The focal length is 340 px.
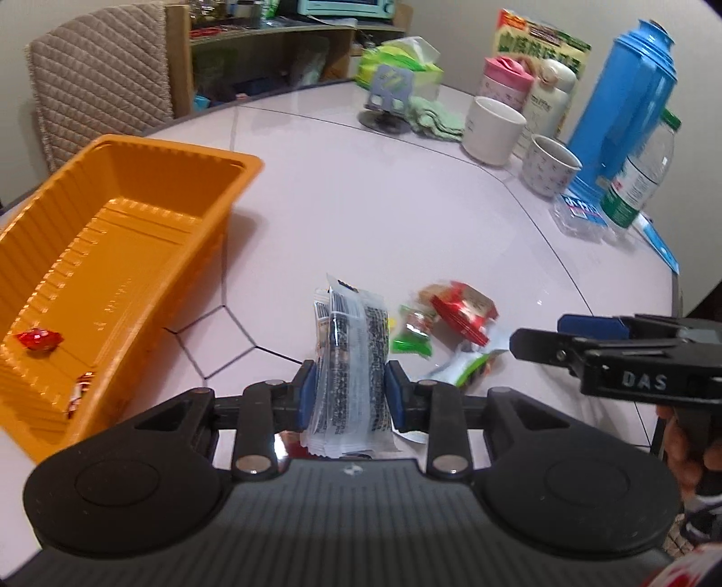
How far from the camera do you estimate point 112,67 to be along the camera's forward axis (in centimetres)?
61.3

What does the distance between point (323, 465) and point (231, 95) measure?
1.259 m

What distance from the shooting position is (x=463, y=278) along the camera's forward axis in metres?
0.306

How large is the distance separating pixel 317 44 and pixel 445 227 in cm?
109.1

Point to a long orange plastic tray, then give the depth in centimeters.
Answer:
(136, 212), 29.2 centimeters

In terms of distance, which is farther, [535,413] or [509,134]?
[509,134]

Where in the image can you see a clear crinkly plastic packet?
[354, 357]

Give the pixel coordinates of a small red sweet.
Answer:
[39, 339]

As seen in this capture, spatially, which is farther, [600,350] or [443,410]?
[600,350]

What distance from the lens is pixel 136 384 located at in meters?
0.196

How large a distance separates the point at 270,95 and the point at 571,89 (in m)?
0.515

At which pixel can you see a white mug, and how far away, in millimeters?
(494, 131), 410 millimeters

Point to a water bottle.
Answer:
(641, 181)

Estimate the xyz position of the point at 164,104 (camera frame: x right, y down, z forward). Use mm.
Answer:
(-584, -560, 811)

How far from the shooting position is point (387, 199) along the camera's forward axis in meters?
0.363

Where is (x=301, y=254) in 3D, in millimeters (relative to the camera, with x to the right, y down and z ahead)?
(-46, -27, 294)

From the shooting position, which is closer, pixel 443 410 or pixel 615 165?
pixel 443 410

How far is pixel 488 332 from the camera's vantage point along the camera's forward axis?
0.788 ft

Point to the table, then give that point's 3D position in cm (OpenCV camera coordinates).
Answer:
(384,217), at (3.3, -7.0, 34.3)

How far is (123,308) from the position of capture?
0.227m

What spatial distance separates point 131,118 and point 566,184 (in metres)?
1.108

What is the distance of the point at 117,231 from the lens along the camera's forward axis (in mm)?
273

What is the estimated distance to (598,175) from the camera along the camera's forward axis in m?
0.422
